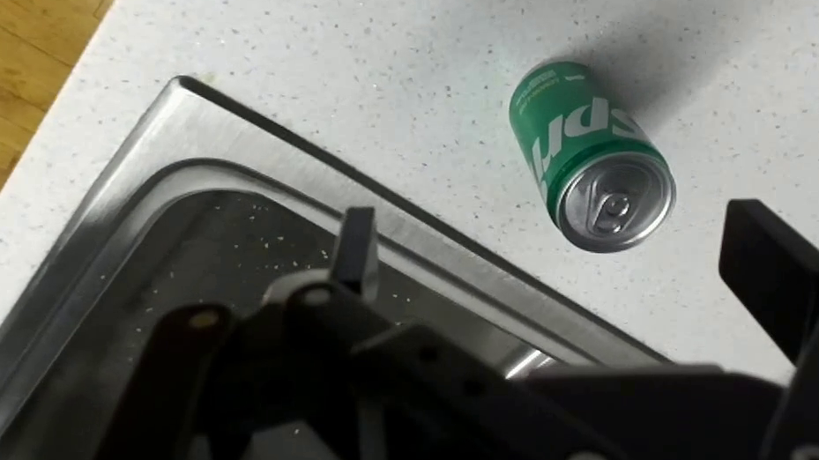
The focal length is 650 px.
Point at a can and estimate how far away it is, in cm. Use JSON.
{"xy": [597, 164], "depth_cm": 28.3}
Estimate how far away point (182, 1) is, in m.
0.328
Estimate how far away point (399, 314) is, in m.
0.446
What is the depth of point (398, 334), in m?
0.098
